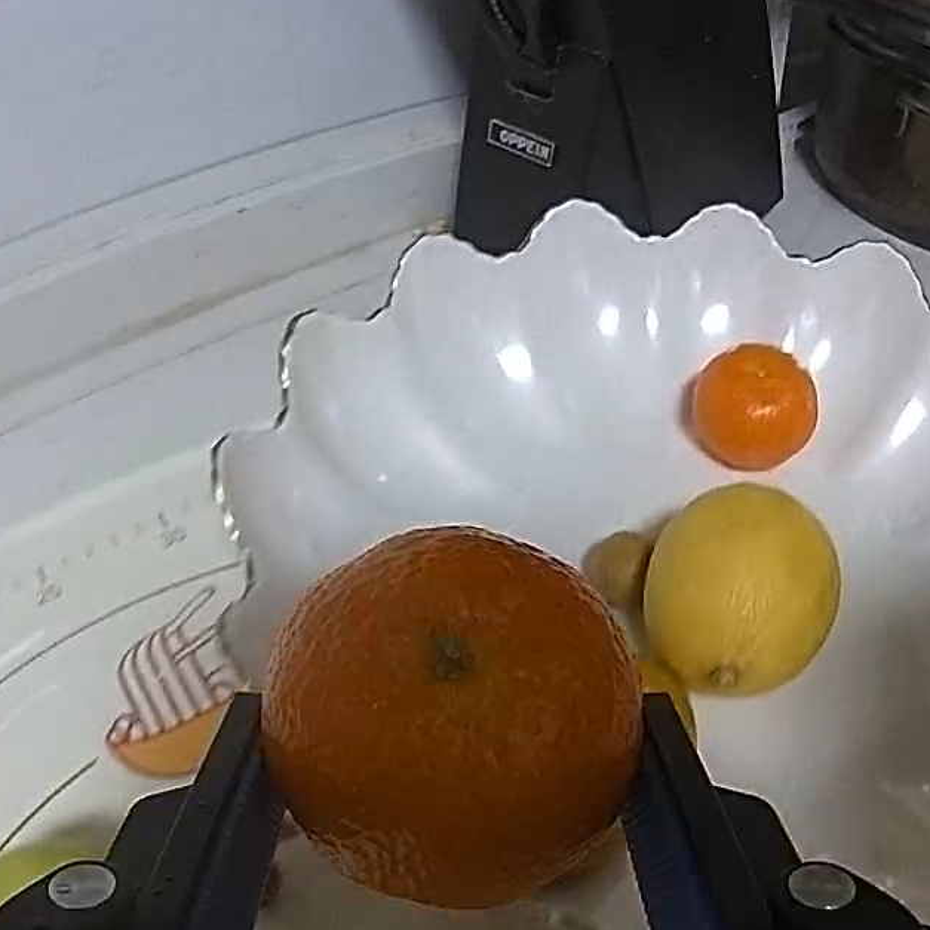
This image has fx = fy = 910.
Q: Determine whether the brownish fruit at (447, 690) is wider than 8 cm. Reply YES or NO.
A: NO.
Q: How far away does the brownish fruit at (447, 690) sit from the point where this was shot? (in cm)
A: Approx. 9.3 cm.
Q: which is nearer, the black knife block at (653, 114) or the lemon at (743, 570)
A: The lemon.
